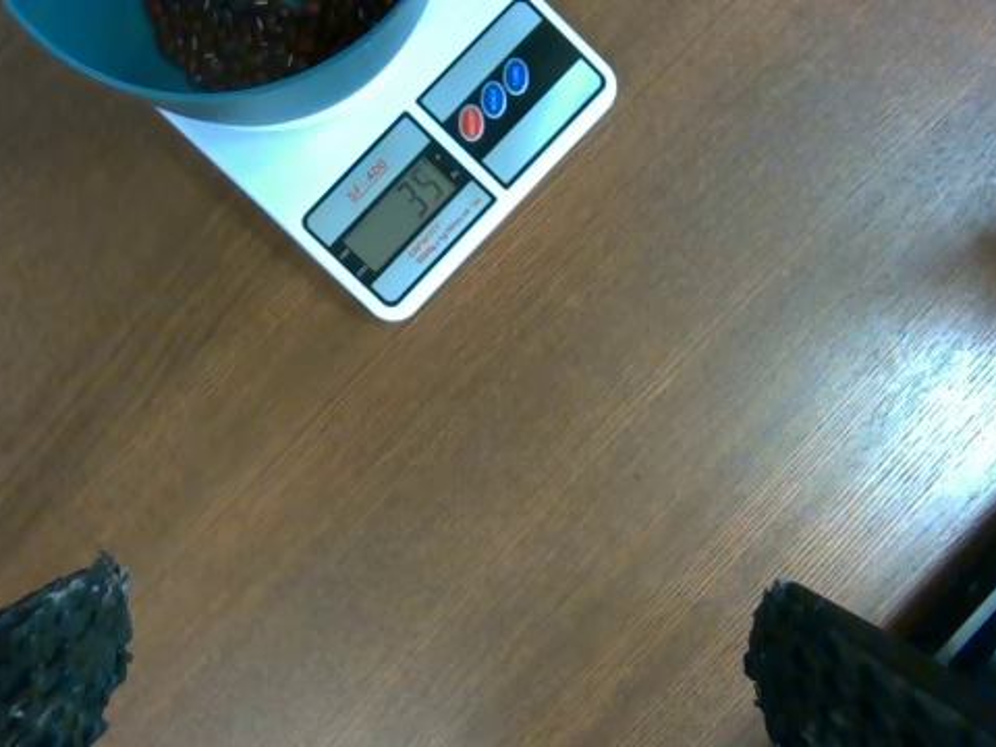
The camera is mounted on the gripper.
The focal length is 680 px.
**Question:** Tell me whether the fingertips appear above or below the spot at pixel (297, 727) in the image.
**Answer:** Above

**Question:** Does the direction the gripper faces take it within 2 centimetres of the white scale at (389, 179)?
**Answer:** No

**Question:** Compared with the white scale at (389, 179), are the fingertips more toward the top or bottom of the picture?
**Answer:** Bottom

